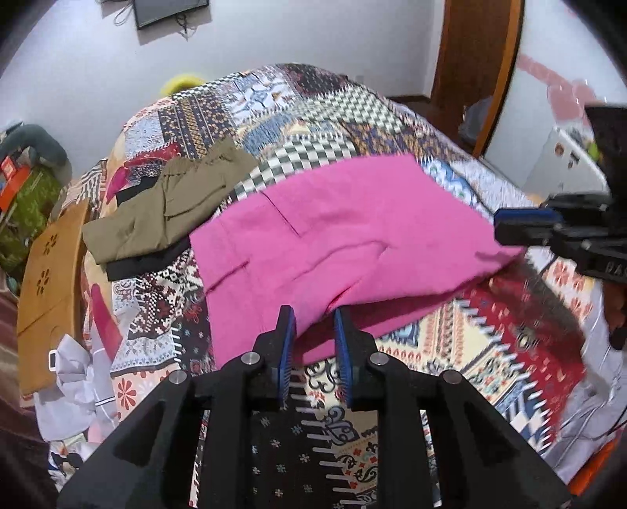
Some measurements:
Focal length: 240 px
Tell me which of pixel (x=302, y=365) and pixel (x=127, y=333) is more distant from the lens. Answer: pixel (x=127, y=333)
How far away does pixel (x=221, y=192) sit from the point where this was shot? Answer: about 33.2cm
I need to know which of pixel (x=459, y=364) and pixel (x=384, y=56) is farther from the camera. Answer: pixel (x=384, y=56)
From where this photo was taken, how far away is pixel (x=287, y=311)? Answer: about 11.4cm
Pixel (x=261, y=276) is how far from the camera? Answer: about 19.7cm
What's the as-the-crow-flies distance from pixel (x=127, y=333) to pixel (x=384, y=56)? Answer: about 219.4cm
